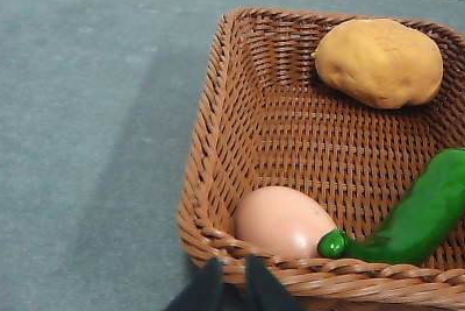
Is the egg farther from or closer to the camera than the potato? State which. closer
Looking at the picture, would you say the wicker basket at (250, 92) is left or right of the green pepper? left
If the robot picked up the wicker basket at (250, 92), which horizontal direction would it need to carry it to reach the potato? right
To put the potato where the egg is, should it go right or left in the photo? left
